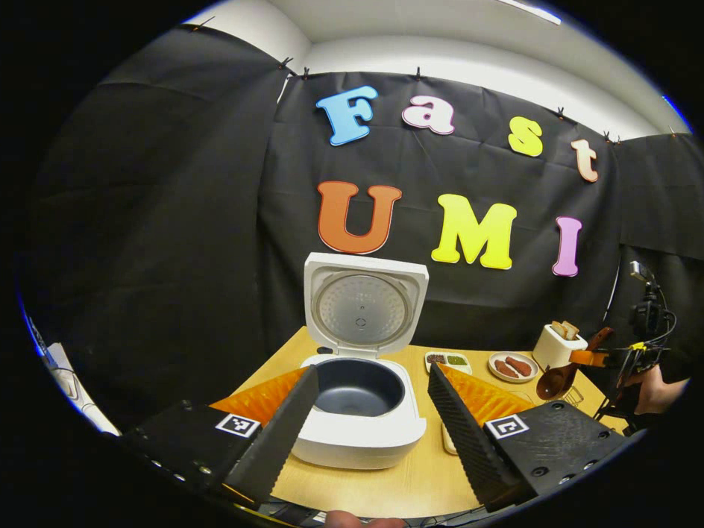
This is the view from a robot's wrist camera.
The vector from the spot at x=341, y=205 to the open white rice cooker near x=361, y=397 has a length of 0.703 m.
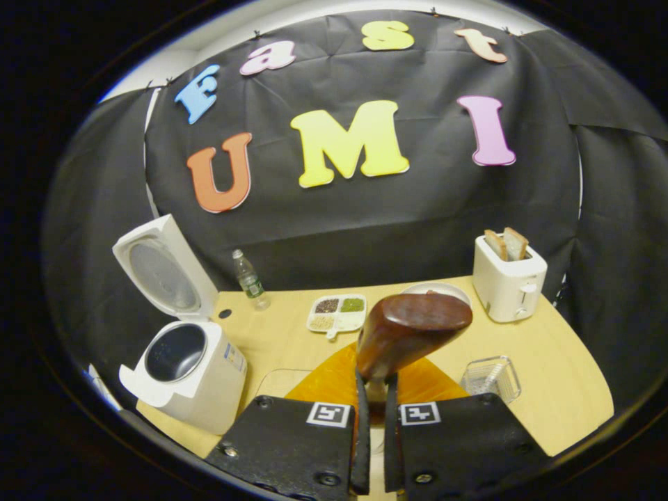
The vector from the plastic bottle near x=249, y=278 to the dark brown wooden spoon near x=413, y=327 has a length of 0.682 m.
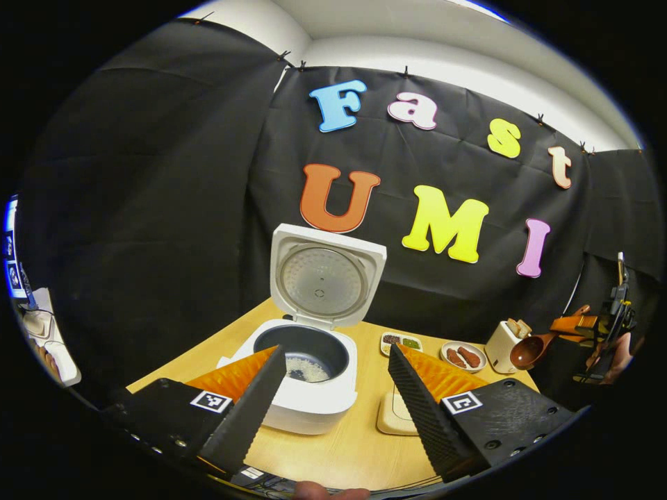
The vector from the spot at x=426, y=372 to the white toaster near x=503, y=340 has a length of 0.739 m.
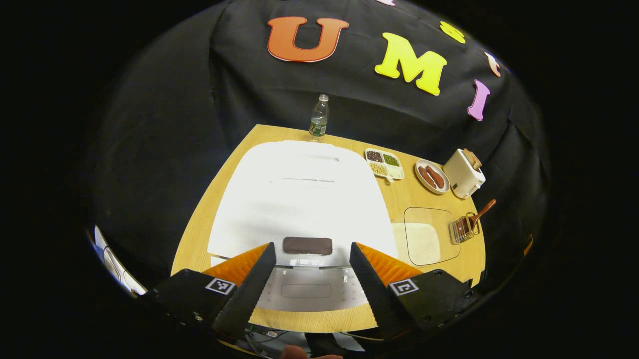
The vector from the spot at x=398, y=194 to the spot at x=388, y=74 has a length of 0.521 m.
